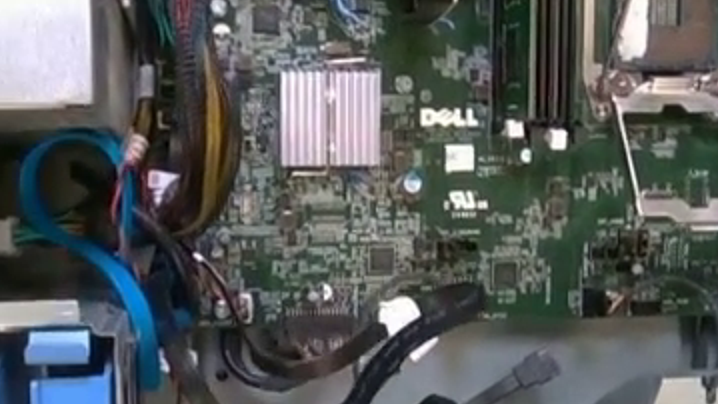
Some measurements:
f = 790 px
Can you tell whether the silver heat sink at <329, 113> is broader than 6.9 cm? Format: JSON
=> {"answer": false}
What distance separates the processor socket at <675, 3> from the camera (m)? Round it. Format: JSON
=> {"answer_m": 0.35}
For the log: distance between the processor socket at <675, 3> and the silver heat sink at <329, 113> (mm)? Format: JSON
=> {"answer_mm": 167}
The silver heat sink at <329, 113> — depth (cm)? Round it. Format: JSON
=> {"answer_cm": 34}
